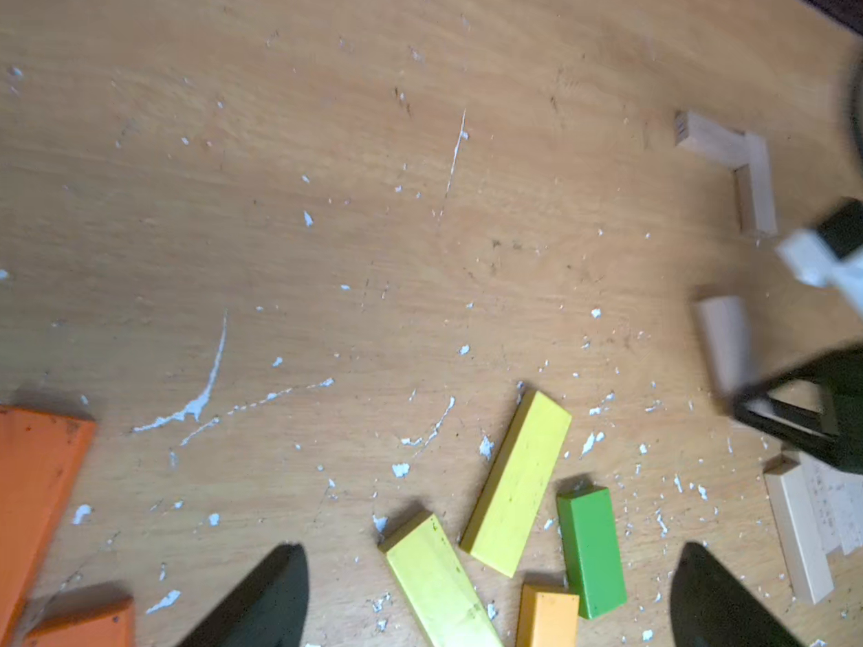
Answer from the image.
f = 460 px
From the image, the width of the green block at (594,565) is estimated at 3.3 cm.
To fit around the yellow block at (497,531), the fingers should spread 3.2 cm.
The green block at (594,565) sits 26.3 cm from the camera.
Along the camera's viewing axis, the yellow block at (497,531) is 24.3 cm out.
